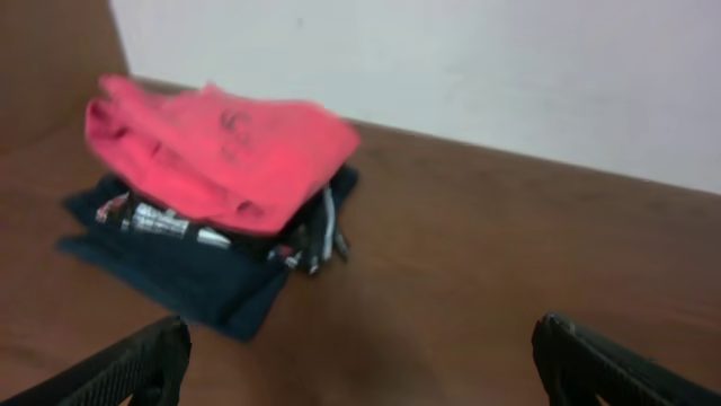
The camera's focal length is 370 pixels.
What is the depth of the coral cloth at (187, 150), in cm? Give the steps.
Actual span ≈ 23.6 cm
Edge pixels: (86, 133), (331, 176)
Span in the image = sqrt((331 - 86)^2 + (176 - 133)^2) = 249 px
Distance = focal length * actual span / span in the image = 370 * 23.6 / 249 = 35.1 cm
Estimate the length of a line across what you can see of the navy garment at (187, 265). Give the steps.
Actual span ≈ 25.4 cm
Edge pixels: (64, 204), (270, 306)
Span in the image = sqrt((270 - 64)^2 + (306 - 204)^2) = 230 px
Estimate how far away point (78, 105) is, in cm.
65.6
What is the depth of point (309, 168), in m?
0.367
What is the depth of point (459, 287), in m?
0.468
